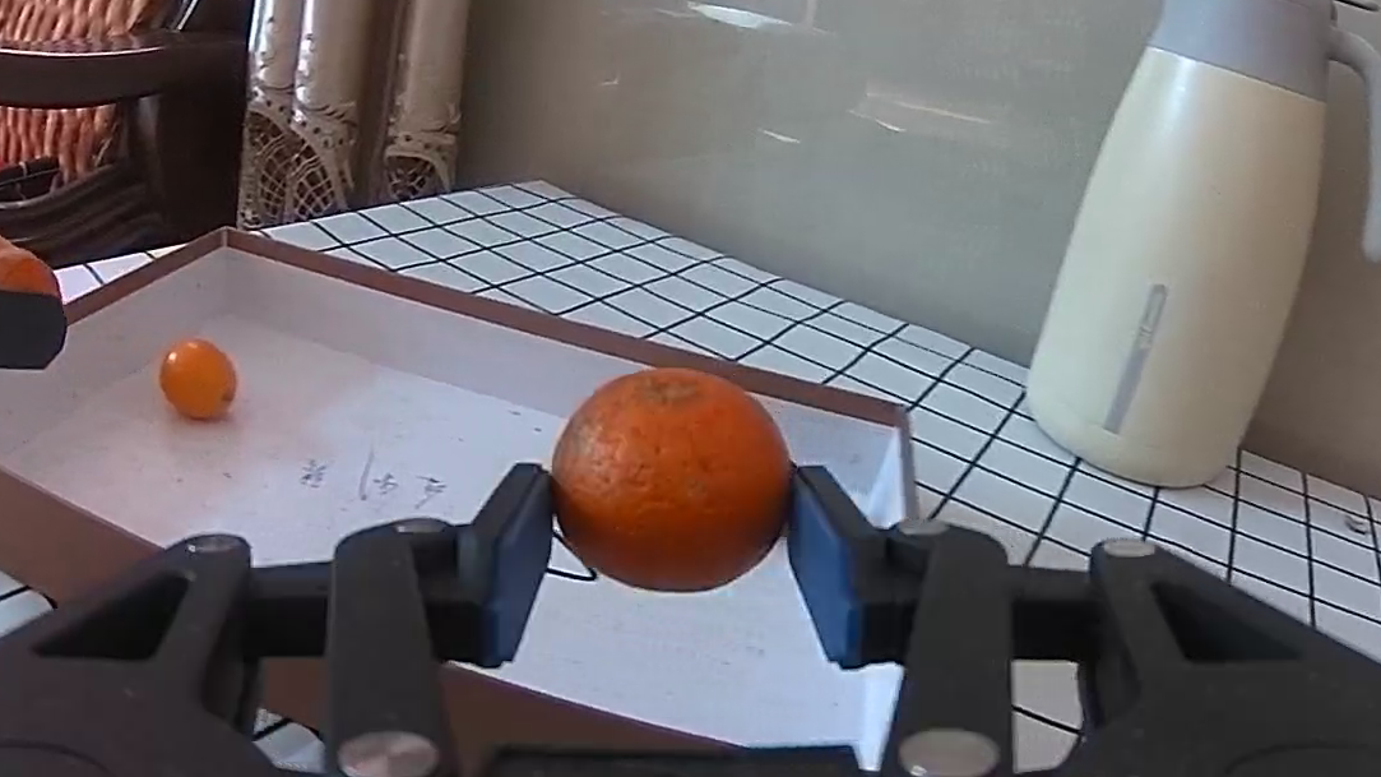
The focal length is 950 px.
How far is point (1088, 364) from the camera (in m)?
0.465
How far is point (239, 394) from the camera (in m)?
0.381
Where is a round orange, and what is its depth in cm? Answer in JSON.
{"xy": [673, 480], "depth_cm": 13.3}
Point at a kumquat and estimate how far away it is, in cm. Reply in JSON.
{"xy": [198, 377], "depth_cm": 34.7}
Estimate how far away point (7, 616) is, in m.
0.229
